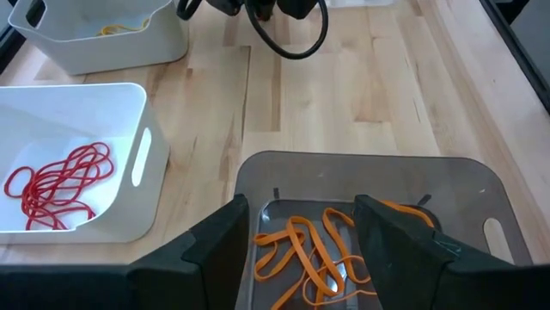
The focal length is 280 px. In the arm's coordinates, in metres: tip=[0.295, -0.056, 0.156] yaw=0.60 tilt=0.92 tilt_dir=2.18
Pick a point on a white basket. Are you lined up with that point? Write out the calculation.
White basket: at (84, 52)
Going straight down, the gripper lands at: (293, 277)
Error right in the image: about -0.262 m
Error up in the image: about 0.264 m
Image right, in the arm's axes = (cos(yaw), sin(yaw)) = (cos(0.60), sin(0.60)) = (0.825, 0.565)
Image up, in the arm's axes = (-sin(yaw), cos(yaw)) = (-0.565, 0.825)
Move = error right * image right + error up * image up = -0.262 * (0.825, 0.565) + 0.264 * (-0.565, 0.825) = (-0.365, 0.070) m
Goal = tip + move = (0.295, -0.056) + (-0.365, 0.070) = (-0.070, 0.014) m
Length of the move = sqrt((-0.365)^2 + 0.070^2) = 0.372 m
Lined up (within 0.02 m)? 0.372 >= 0.02, so no
